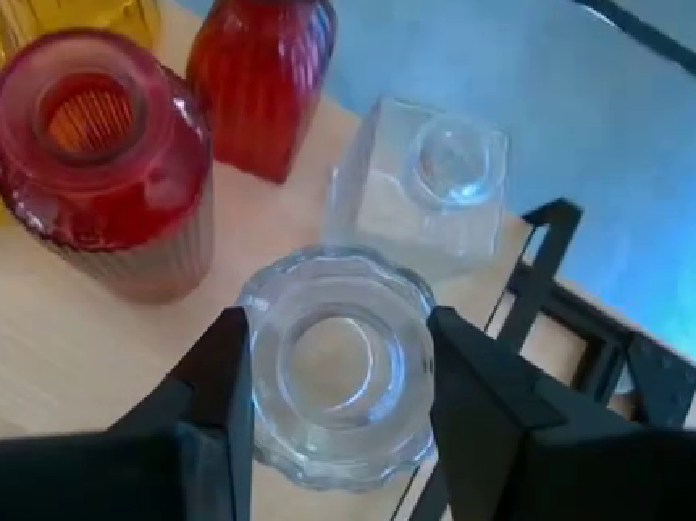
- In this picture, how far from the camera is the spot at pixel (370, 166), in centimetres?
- Roughly 17.5 centimetres.
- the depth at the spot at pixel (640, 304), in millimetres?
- The depth is 1408 millimetres.
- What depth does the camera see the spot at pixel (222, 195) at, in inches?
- I'd say 8.8 inches.
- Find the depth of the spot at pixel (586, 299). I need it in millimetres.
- I'd say 415 millimetres.
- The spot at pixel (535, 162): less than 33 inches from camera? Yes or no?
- No
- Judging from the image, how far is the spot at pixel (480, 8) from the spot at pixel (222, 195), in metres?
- About 1.452 metres apart.
